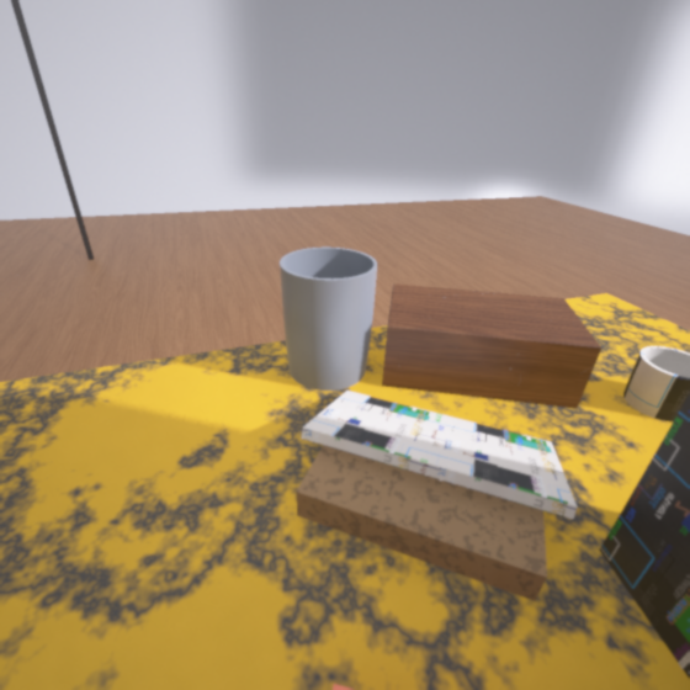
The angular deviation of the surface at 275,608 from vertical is 90°.
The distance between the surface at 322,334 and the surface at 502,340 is 11cm.
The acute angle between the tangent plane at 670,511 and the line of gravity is 0°.
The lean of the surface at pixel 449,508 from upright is 90°.
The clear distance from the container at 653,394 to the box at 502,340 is 4cm.
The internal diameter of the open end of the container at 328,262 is 6cm.
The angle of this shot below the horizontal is 31°.
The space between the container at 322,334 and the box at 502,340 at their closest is 1cm.
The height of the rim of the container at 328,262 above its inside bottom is 8cm.
